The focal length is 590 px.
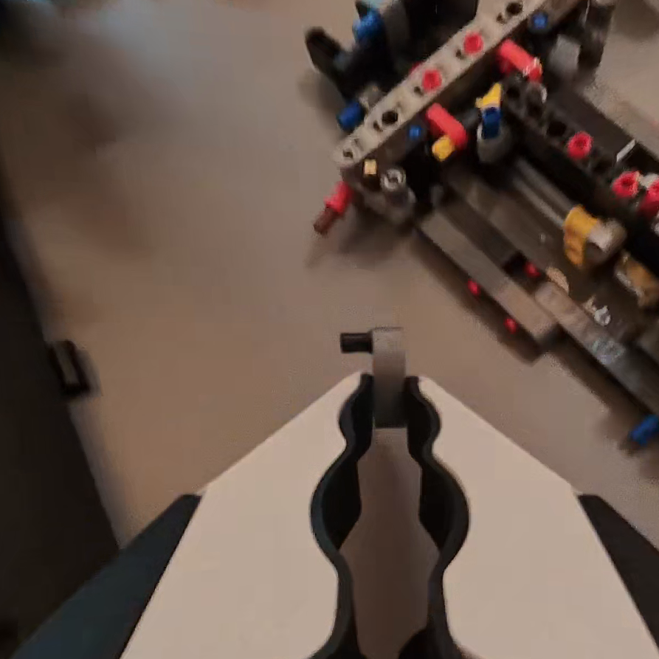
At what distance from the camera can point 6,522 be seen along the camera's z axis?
16.5 cm

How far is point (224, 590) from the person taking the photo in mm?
75

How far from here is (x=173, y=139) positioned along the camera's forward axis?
230 millimetres

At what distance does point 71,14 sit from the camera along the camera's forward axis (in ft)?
0.86

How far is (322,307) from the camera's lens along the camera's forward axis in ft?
0.64

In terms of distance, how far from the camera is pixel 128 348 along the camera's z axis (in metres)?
0.20

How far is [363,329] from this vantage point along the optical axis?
18.8cm

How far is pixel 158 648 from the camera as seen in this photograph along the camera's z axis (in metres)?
0.07

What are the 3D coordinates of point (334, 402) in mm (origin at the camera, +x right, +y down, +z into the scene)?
(2, 16, 120)

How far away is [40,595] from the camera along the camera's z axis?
0.16 metres

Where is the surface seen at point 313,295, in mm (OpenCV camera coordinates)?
(-4, -8, 196)
